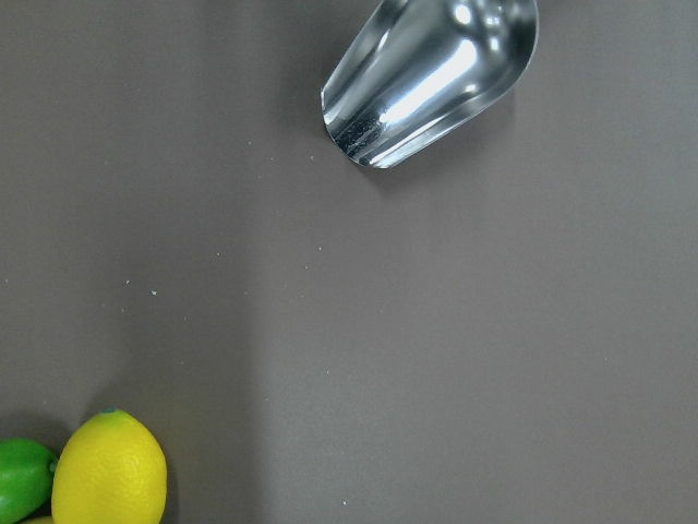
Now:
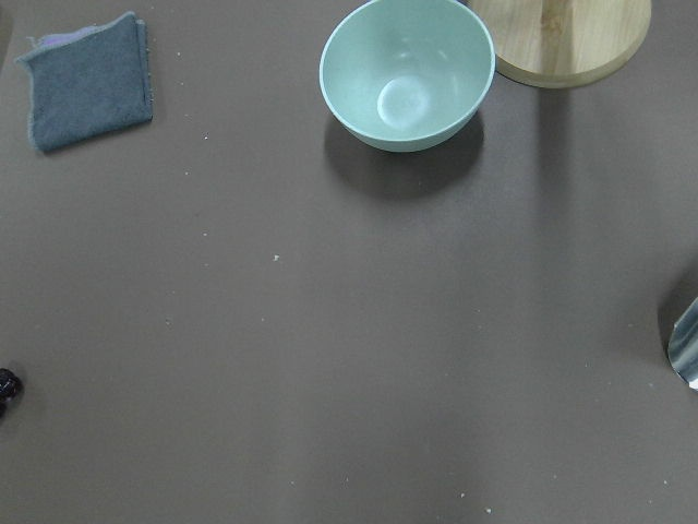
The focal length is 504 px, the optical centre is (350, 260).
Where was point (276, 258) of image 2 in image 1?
out of view
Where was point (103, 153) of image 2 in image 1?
out of view
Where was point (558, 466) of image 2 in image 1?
[222, 244]
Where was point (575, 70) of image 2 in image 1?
out of view
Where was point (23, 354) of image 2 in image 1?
out of view
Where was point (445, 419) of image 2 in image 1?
[107, 209]
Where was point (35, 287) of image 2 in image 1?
out of view
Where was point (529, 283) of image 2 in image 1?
[192, 56]
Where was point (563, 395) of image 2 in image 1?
[227, 175]
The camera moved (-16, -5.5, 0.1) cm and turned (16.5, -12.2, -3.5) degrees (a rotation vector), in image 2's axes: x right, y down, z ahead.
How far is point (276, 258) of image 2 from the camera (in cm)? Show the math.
Match in image 1: out of view, so can't triangulate
Depth ≈ 42.3 cm
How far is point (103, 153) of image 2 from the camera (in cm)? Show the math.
Match in image 1: out of view, so can't triangulate
Depth ≈ 48.2 cm
